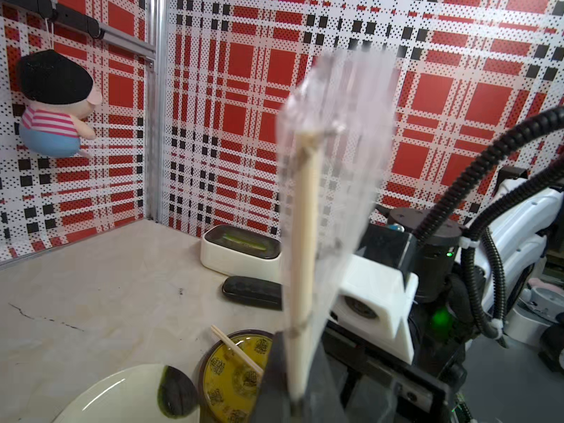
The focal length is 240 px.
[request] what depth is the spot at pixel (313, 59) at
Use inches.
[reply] The spot at pixel (313, 59) sits about 22.5in away.
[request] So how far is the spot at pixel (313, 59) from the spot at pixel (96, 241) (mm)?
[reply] Around 676mm, point to point.
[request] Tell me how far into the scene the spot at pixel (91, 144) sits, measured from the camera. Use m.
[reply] Looks like 0.606m.
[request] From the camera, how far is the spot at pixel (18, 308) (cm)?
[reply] Maybe 40.6cm.
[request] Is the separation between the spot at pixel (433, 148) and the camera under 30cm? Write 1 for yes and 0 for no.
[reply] 0
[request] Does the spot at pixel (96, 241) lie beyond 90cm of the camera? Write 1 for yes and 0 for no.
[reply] 0
